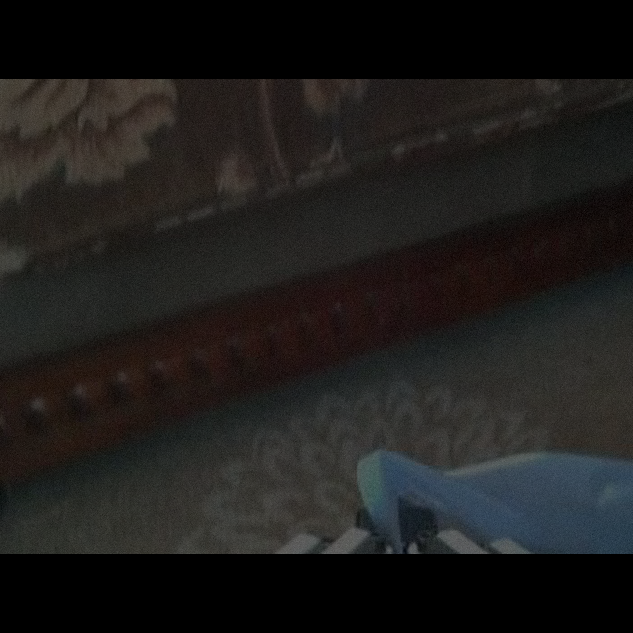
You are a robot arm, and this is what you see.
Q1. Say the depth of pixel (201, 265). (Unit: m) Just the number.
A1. 0.623

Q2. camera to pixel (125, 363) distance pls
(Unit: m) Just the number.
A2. 0.619

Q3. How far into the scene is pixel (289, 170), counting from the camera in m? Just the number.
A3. 0.530

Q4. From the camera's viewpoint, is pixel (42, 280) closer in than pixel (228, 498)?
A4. Yes.

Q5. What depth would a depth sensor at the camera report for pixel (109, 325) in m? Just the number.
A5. 0.615

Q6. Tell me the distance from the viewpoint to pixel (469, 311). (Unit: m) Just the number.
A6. 0.717

